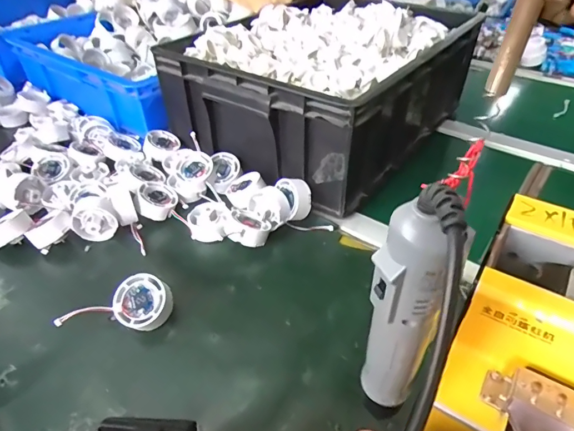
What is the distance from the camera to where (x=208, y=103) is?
59.2cm

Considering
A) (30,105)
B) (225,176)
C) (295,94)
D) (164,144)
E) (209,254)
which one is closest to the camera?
(295,94)

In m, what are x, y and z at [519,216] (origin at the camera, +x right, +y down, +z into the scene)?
(0.186, 0.001, 0.334)

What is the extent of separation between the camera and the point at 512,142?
2.367 feet

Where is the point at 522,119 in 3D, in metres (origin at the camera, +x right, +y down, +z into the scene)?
(0.526, -0.214, 0.932)

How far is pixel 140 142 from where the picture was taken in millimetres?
688

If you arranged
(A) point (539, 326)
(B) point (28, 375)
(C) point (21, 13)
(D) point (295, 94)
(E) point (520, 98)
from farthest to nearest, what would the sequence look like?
(C) point (21, 13)
(E) point (520, 98)
(D) point (295, 94)
(B) point (28, 375)
(A) point (539, 326)

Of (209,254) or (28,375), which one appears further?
(209,254)

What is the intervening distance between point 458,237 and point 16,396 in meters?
0.42

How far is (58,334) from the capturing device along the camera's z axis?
42.6 cm

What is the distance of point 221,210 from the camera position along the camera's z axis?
0.55 m

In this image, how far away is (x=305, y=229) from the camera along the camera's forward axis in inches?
21.57

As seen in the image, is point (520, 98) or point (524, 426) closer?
point (524, 426)

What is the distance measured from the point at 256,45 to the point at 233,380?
1.584 feet

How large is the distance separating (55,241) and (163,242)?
133 mm

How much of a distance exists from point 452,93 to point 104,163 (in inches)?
24.59

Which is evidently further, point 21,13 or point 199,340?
point 21,13

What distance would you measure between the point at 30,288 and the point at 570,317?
54.0 centimetres

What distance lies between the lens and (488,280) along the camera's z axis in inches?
11.23

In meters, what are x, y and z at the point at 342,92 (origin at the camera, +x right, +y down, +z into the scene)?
(0.074, -0.164, 0.554)

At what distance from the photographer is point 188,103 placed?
2.043 feet

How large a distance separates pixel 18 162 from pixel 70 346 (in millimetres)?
373

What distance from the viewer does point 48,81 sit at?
0.80 metres
